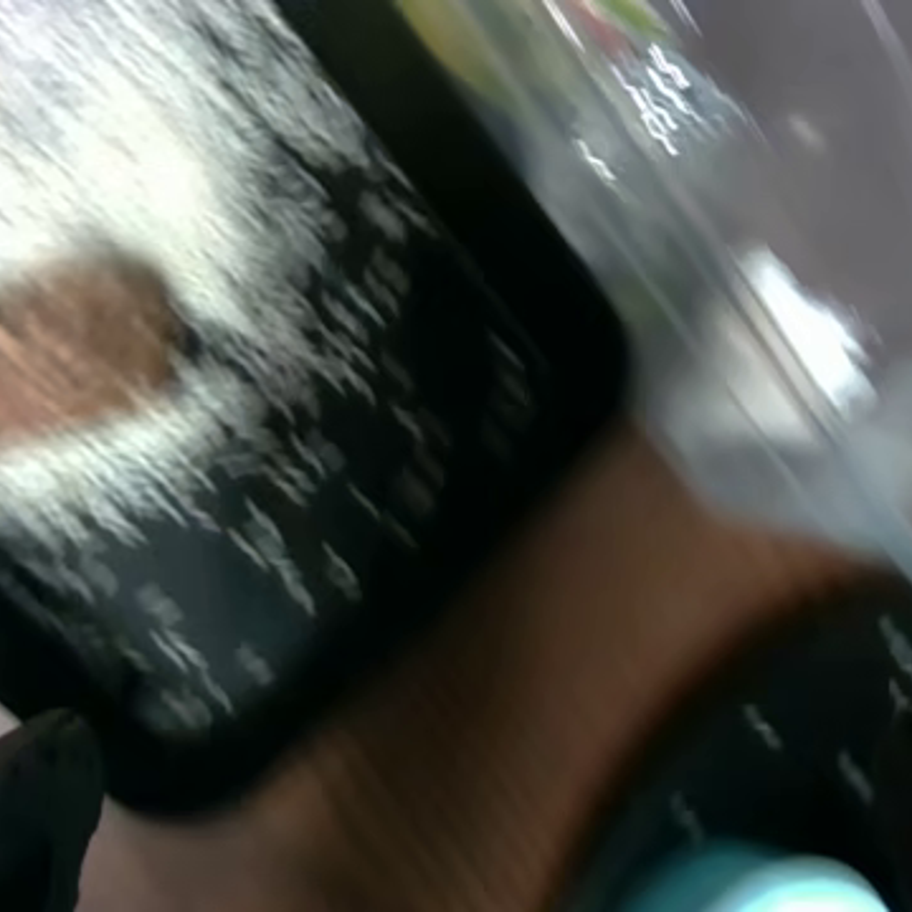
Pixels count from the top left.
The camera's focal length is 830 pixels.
For alignment with the brown round food scrap at pixel (59, 340), what lateral step should the arm take? -> 116 millimetres to the left
Tell me the distance from the camera to the brown round food scrap at pixel (59, 340). -> 221 millimetres
